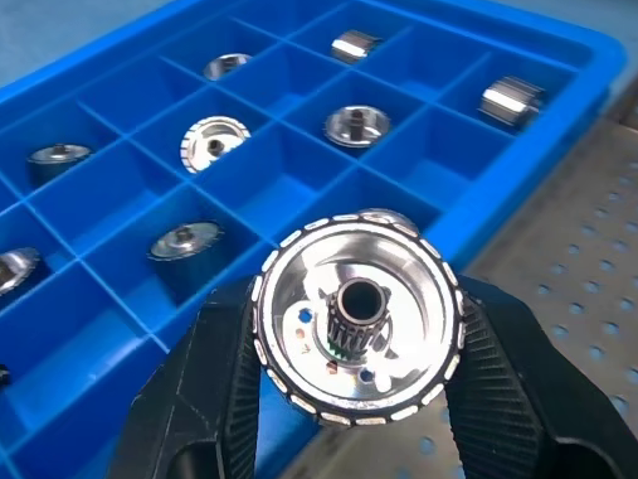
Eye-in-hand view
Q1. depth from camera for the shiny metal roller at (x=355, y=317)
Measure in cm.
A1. 8.5

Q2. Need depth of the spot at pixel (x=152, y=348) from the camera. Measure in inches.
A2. 7.1

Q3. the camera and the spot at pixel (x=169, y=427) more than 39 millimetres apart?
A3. yes

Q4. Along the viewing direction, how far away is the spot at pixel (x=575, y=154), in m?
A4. 0.291

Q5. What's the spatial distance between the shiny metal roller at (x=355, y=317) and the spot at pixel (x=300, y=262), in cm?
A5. 1.4

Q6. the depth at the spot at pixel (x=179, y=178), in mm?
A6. 241

